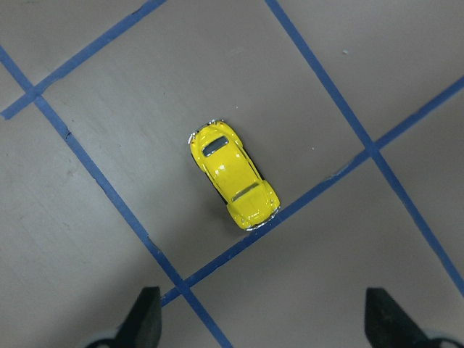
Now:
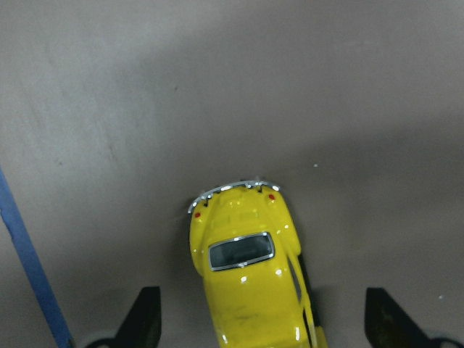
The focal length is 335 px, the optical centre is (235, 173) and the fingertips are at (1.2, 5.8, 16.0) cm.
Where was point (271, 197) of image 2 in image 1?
[221, 124]
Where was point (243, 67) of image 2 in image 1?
[191, 74]
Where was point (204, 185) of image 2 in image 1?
[191, 131]
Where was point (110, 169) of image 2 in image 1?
[144, 140]
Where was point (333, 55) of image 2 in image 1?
[227, 58]
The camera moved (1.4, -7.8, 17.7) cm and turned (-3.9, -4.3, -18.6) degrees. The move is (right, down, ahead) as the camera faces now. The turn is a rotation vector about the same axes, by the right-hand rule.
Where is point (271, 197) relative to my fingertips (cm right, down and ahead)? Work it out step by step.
Match in image 1: (221, 124)
Lens distortion: small
With the camera's turn undone = (221, 124) rotated by (3.9, 4.3, 18.6) degrees = (266, 103)
Disparity in y = 103 − 197 = -94 px
Pixels from centre = 103 − 173 = -70 px
Depth = (focal length × move down − pixels from centre × move ahead) ÷ disparity = (335 × (-7.8) − (-70) × 17.7) ÷ (-94) = (-2613 − (-1239)) ÷ (-94) = -1374 ÷ (-94) = 14.6 cm
Right of the camera = (x − centre x) × depth ÷ focal length = (271 − 235) × 14.6 ÷ 335 = 1.6 cm
Down from the camera = (y − centre y) × depth ÷ focal length = (197 − 173) × 14.6 ÷ 335 = 1.0 cm
Offset = (right, down, depth) − fingertips = (1.6, 1.0, 14.6) − (1.2, 5.8, 16.0) = (0.4, -4.8, -1.4) cm
Would closing now pinch that exact spot? no
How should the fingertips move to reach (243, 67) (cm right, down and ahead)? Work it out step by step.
Match in image 1: (191, 74)
Lens distortion: small
With the camera's turn undone = (191, 74) rotated by (3.9, 4.3, 18.6) degrees = (253, 44)
Disparity in y = 44 − 67 = -23 px
Pixels from centre = 44 − 173 = -129 px
Depth = (focal length × move down − pixels from centre × move ahead) ÷ disparity = (335 × (-7.8) − (-129) × 17.7) ÷ (-23) = (-2613 − (-2283.3)) ÷ (-23) = -329.7 ÷ (-23) = 14.3 cm
Right of the camera = (x − centre x) × depth ÷ focal length = (243 − 235) × 14.3 ÷ 335 = 0.3 cm
Down from the camera = (y − centre y) × depth ÷ focal length = (67 − 173) × 14.3 ÷ 335 = -4.5 cm
Offset = (right, down, depth) − fingertips = (0.3, -4.5, 14.3) − (1.2, 5.8, 16.0) = (-0.9, -10.3, -1.7) cm
Would closing now pinch that exact spot? no
